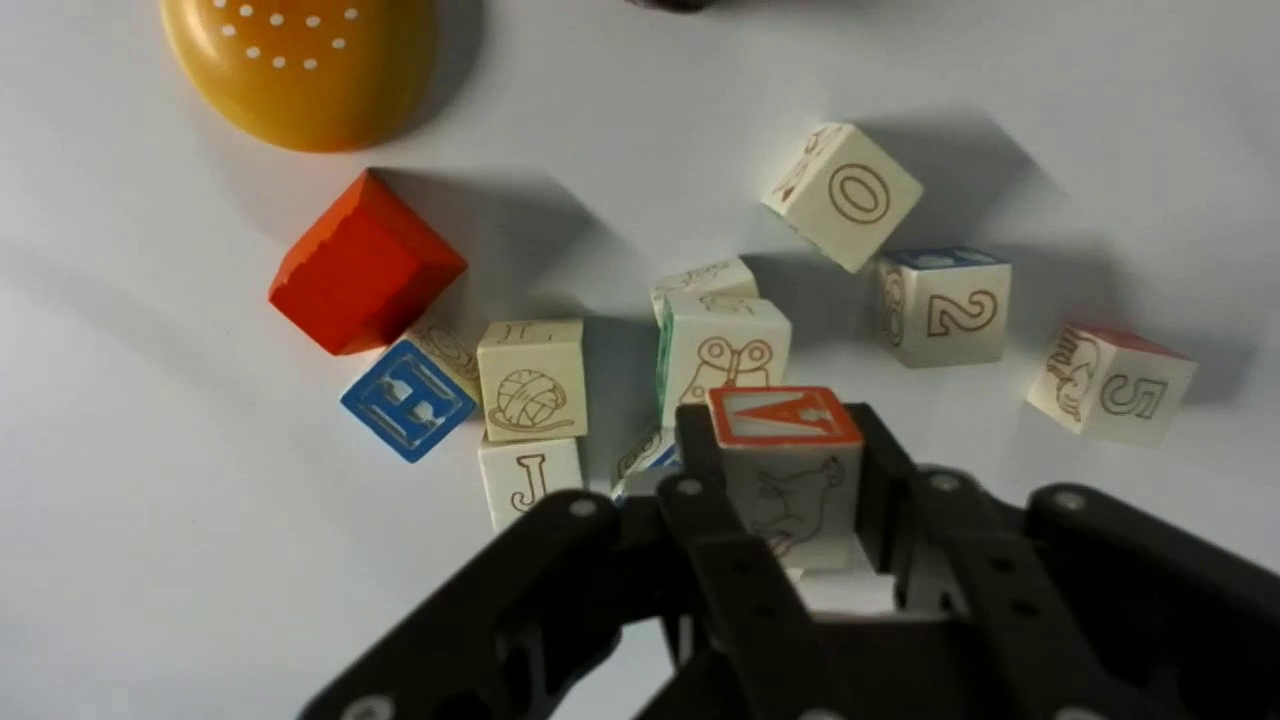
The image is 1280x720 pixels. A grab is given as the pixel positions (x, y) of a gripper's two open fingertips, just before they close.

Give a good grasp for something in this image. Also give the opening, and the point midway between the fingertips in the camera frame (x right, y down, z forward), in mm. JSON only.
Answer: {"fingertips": [[1066, 455], [1134, 286]], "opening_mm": 63, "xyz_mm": [157, 3, 253]}

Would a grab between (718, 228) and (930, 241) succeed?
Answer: No

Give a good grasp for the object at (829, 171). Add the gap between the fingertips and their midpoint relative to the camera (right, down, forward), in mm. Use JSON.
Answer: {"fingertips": [[697, 216], [955, 179]], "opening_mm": 80, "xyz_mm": [56, -52, 227]}

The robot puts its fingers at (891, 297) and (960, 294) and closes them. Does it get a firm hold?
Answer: No

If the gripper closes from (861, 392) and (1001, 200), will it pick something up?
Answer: Yes

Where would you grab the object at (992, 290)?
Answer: [[907, 385], [951, 198]]

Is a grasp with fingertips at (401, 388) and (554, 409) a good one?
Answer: No

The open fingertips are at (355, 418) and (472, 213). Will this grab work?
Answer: Yes

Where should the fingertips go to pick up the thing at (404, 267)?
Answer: [[302, 386], [485, 202]]

